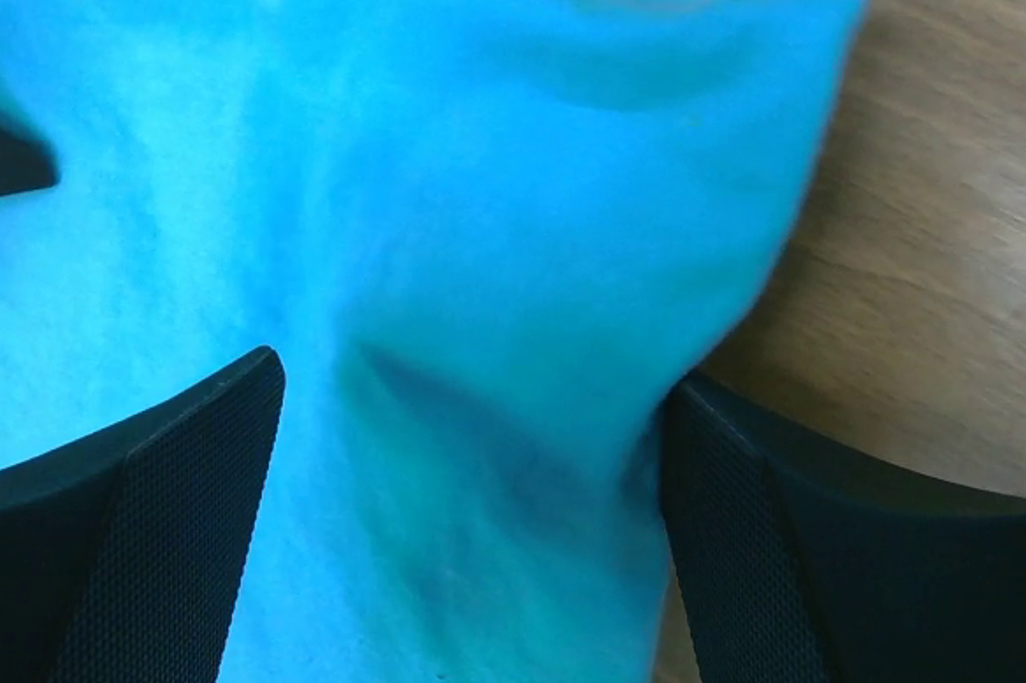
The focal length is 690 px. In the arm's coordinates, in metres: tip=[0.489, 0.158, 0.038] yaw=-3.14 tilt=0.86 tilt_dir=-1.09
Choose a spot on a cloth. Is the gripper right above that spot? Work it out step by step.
Cloth: at (492, 188)
Spot straight below the gripper: (456, 361)
Error right in the image: about 0.007 m
Error up in the image: about 0.037 m
Image right, in the arm's axes = (cos(yaw), sin(yaw)) = (cos(-3.14), sin(-3.14)) = (-1.000, -0.002)
Image up, in the arm's axes = (-sin(yaw), cos(yaw)) = (0.002, -1.000)
Move = error right * image right + error up * image up = 0.007 * (-1.000, -0.002) + 0.037 * (0.002, -1.000) = (-0.007, -0.037) m
Target = tip + move = (0.489, 0.158) + (-0.007, -0.037) = (0.482, 0.121) m
Length of the move = sqrt((-0.007)^2 + (-0.037)^2) = 0.038 m
Lined up (within 0.02 m)? 0.038 >= 0.02, so no
